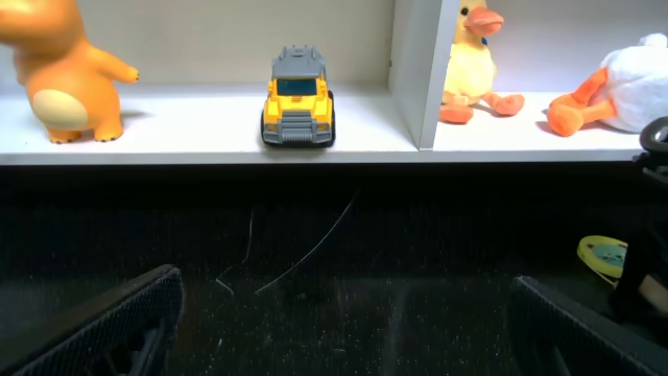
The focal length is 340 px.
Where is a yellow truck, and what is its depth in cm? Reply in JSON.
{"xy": [297, 99], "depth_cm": 27.5}
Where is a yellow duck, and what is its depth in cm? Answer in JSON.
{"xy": [470, 63], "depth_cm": 33.7}
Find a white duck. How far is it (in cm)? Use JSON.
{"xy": [626, 77], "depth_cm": 29.6}
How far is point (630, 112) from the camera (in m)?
0.302
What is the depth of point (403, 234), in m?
0.341
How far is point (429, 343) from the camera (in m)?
0.244
